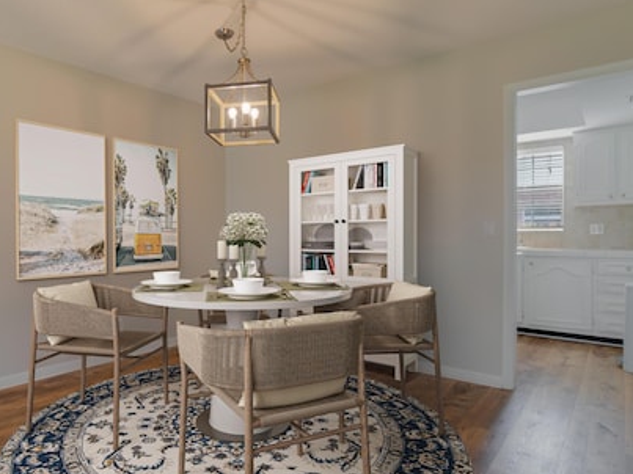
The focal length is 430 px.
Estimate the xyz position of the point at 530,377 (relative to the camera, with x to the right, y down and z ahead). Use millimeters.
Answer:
(1644, 1117, 3740)

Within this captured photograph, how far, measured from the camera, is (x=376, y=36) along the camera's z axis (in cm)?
329

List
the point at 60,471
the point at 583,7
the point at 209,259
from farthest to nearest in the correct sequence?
1. the point at 209,259
2. the point at 583,7
3. the point at 60,471

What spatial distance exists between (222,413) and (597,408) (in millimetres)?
2430

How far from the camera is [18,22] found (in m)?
2.63

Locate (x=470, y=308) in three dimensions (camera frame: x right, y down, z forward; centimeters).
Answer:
(115, 56, 360)

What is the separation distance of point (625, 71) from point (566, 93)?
1.11 m

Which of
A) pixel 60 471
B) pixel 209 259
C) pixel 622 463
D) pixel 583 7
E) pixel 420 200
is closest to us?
pixel 60 471

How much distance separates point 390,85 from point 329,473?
122 inches

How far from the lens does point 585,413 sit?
3.03 meters

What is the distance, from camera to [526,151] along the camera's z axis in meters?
6.09

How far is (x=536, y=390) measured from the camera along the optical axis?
344 centimetres

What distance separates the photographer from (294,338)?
5.04ft

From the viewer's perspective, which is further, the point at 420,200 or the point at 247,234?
the point at 420,200

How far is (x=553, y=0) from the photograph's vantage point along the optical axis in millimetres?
2953

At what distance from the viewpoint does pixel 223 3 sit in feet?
8.57

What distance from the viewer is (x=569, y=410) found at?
3.07 metres

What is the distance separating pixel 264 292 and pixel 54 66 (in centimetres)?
274

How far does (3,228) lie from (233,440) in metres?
2.31

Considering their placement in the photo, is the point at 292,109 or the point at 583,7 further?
the point at 292,109

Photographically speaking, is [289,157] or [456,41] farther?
[289,157]

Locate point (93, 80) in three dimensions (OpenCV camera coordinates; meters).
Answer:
(-1.94, -1.36, 3.52)

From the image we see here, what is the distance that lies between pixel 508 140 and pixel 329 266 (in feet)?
5.46
